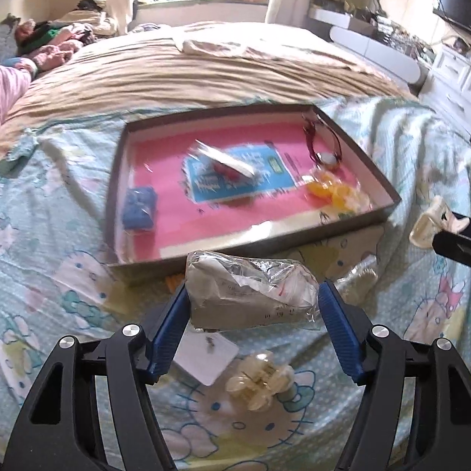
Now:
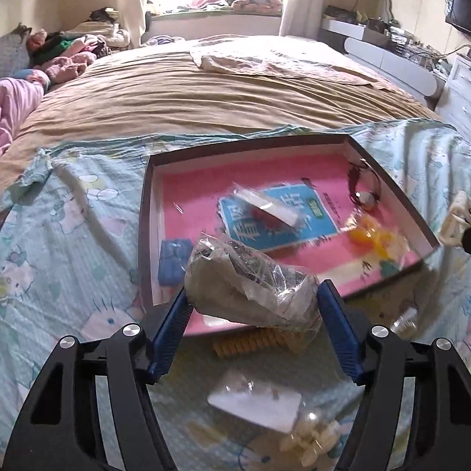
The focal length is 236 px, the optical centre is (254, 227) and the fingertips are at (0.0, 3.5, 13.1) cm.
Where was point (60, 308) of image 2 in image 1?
[36, 260]
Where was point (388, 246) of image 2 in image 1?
[347, 198]
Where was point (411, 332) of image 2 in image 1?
[372, 281]
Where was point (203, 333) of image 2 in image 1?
[155, 262]
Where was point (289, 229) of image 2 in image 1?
[248, 182]
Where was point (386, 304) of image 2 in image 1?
[344, 252]
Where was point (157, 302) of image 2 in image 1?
[120, 245]
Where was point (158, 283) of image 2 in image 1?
[123, 228]
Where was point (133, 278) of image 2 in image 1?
[102, 227]
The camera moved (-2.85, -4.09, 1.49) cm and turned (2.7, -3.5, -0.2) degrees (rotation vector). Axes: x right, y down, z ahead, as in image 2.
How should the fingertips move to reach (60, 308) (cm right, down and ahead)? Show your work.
In image 1: (36, 260)
Lens distortion: too large to triangulate
Depth ≈ 17.3 cm
Right of the camera ≈ -20.3 cm
Down from the camera ≈ 8.5 cm
From the fingertips = (right, down, depth) - fingertips = (-20.3, 8.5, 17.3) - (0.0, 3.5, 13.1) = (-20.3, 5.0, 4.2) cm
Between the fingers? no
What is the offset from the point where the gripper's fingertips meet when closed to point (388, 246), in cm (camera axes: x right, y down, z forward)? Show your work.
In image 1: (347, 198)
Lens distortion: too large to triangulate
Depth ≈ 22.7 cm
Right of the camera ≈ 14.6 cm
Down from the camera ≈ 2.0 cm
From the fingertips = (right, down, depth) - fingertips = (14.6, 2.0, 22.7) - (0.0, 3.5, 13.1) = (14.6, -1.5, 9.6) cm
Between the fingers? no
